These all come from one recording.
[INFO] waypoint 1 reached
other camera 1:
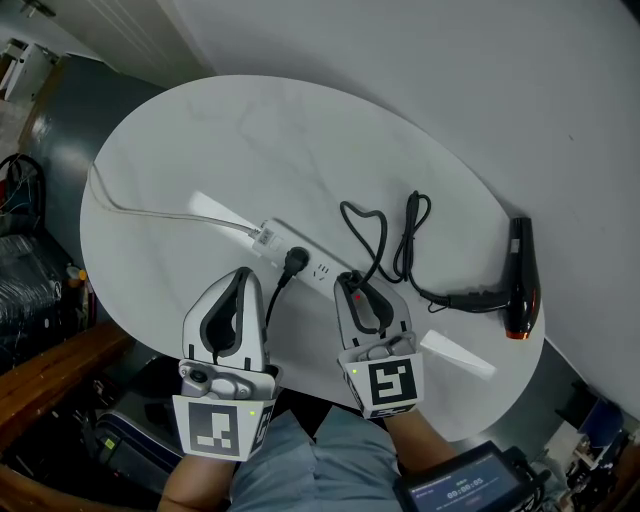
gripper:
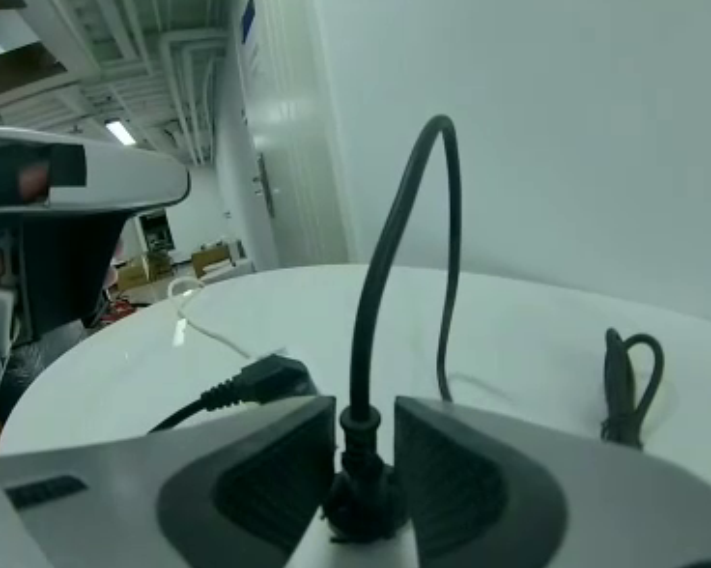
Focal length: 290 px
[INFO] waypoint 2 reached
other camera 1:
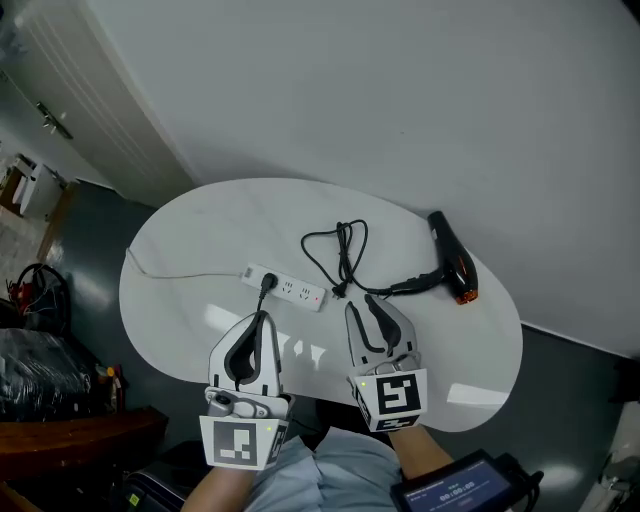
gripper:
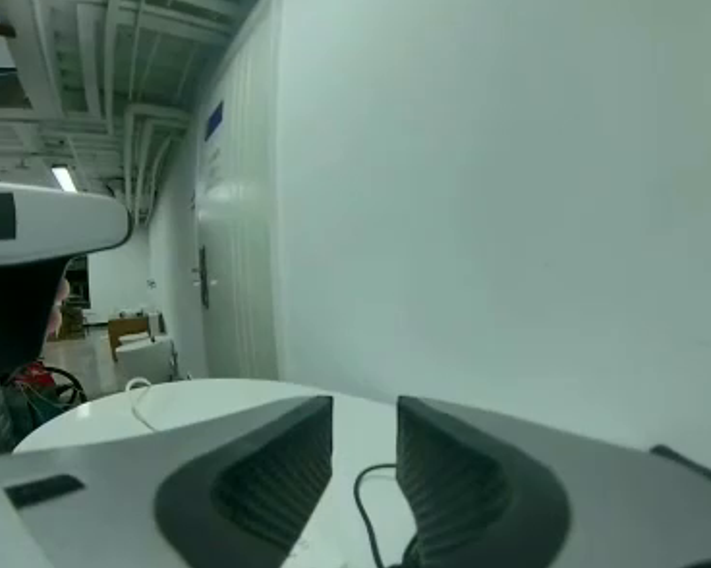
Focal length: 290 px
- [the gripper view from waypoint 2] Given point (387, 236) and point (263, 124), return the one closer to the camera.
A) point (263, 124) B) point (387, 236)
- B) point (387, 236)
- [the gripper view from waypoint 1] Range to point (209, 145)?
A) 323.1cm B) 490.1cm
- A) 323.1cm
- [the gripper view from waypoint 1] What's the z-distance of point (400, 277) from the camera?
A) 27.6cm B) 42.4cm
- B) 42.4cm
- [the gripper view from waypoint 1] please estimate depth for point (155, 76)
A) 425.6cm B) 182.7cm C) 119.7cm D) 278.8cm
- B) 182.7cm
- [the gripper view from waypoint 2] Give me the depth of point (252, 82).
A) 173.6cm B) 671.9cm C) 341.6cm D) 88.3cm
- D) 88.3cm
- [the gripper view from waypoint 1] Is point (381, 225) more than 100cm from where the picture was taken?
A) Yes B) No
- B) No
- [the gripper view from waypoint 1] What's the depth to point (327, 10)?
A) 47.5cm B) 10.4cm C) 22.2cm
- A) 47.5cm
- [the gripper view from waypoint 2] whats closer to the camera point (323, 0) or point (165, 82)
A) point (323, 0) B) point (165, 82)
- A) point (323, 0)
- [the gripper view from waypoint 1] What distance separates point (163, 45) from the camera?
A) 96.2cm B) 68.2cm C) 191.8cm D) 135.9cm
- D) 135.9cm
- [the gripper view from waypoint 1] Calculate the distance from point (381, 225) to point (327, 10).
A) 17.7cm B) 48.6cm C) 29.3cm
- B) 48.6cm
